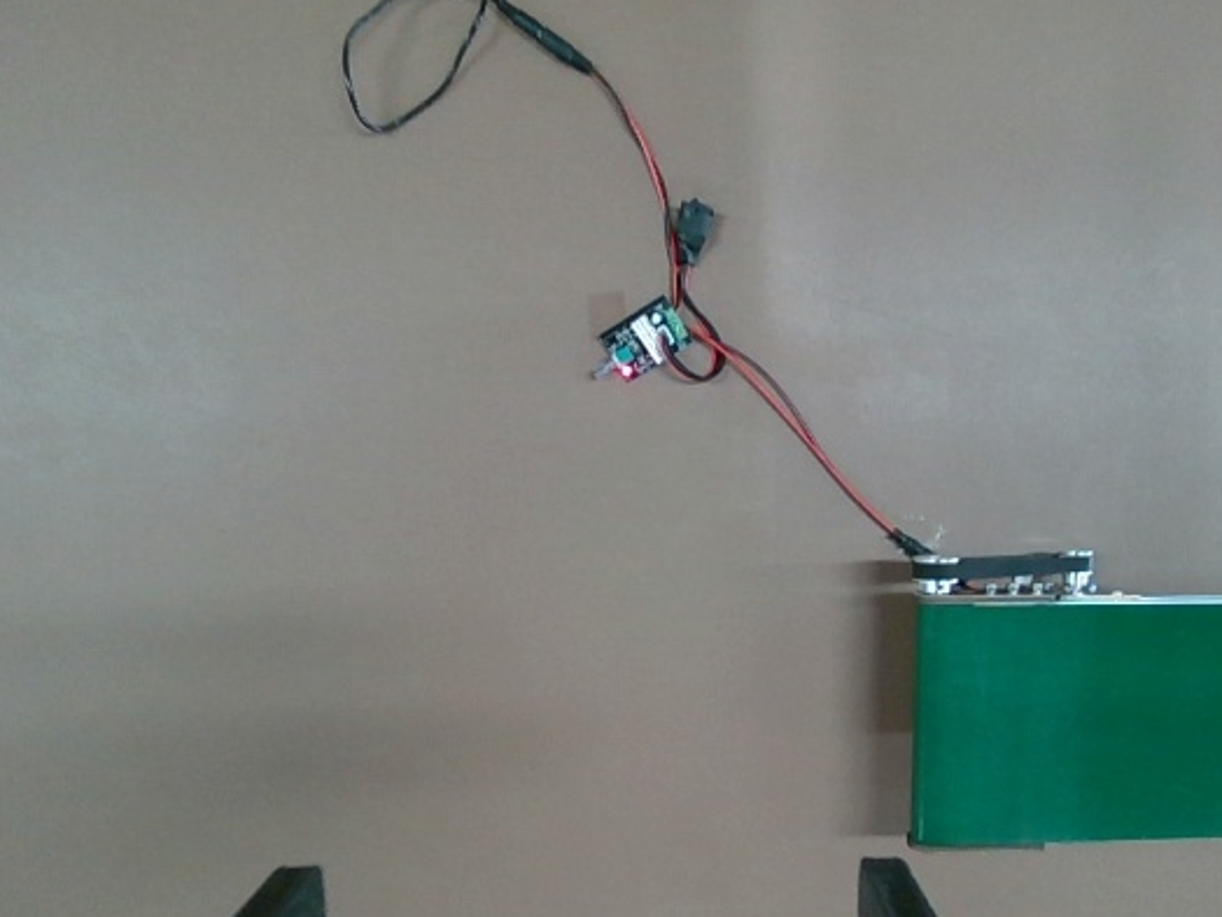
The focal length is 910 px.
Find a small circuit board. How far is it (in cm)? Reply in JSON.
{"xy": [640, 344], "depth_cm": 57.4}
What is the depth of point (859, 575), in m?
0.602
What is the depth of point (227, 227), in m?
0.564
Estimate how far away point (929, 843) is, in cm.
55.0
